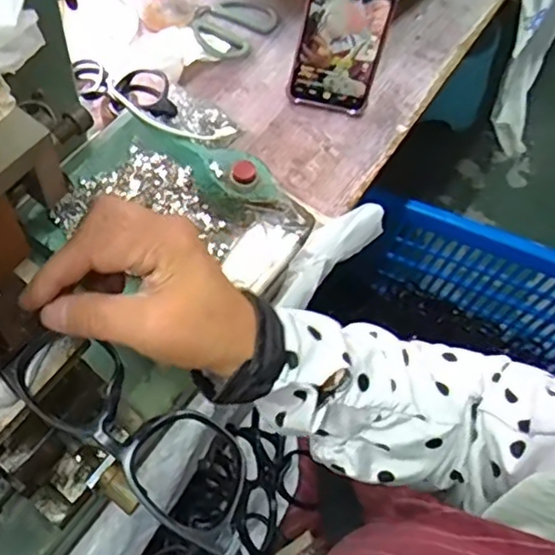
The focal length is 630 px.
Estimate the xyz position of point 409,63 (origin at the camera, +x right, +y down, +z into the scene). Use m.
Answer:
(0.135, -0.231, 0.684)

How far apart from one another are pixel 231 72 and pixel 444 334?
72.7cm

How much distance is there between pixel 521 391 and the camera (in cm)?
38.3

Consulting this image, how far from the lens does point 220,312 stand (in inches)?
11.60

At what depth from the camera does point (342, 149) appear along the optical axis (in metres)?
0.623

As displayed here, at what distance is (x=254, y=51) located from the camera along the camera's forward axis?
0.666 metres

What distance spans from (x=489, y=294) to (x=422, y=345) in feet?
2.625

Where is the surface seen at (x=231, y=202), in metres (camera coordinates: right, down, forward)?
(-0.040, -0.062, 0.501)

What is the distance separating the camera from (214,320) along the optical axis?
29.0cm

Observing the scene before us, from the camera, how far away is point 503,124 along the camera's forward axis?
1.027 metres

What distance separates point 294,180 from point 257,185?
0.106 meters

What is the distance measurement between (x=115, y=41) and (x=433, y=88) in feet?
1.144

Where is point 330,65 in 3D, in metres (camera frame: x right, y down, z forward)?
(0.048, -0.208, 0.611)

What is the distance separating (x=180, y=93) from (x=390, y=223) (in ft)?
1.896

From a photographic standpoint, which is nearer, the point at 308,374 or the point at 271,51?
the point at 308,374

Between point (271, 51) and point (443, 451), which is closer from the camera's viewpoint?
point (443, 451)

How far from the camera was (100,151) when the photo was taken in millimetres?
499

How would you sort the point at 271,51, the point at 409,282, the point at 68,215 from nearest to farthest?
the point at 68,215 → the point at 271,51 → the point at 409,282

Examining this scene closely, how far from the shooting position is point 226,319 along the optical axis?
0.297m

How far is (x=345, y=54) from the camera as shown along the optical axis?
0.605m

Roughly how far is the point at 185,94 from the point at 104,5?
209 millimetres

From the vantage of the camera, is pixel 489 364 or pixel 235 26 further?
pixel 235 26

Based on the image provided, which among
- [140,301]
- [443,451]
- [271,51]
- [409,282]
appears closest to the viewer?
[140,301]
